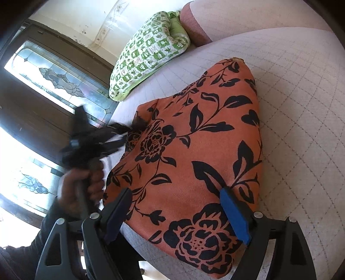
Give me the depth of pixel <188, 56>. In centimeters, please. 40.5cm
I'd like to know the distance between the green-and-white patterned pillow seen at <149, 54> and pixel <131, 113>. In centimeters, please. 26.3cm
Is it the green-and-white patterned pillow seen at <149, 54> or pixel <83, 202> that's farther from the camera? the green-and-white patterned pillow seen at <149, 54>
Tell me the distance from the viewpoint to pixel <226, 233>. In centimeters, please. 8.9cm
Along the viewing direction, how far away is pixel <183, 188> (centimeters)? 12.9cm
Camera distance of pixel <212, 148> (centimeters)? 12.8cm
